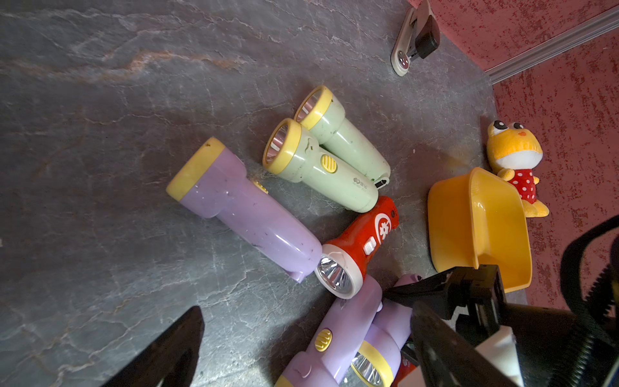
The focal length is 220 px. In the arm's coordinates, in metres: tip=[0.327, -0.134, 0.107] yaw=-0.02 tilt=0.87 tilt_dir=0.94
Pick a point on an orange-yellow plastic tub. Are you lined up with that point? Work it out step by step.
Orange-yellow plastic tub: pixel (448, 233)
Going straight down, the gripper lands at: (239, 282)
Offset right in the image ~ 0.273 m
Offset up in the image ~ 0.036 m
Image right, in the arm's axes = (cos(yaw), sin(yaw)) = (cos(-0.02), sin(-0.02)) = (1.000, -0.020)
Image up, in the arm's axes = (-sin(yaw), cos(yaw)) = (0.020, 1.000)
Move = offset right * image right + offset up * image up = 0.273 * (1.000, -0.020) + 0.036 * (0.020, 1.000) = (0.274, 0.031) m
New position = tip + move = (0.327, -0.134) + (0.274, 0.031) = (0.601, -0.103) m
Distance to move = sqrt(0.274**2 + 0.031**2) = 0.276 m
Lined up (within 0.02 m)? 0.276 >= 0.02, so no
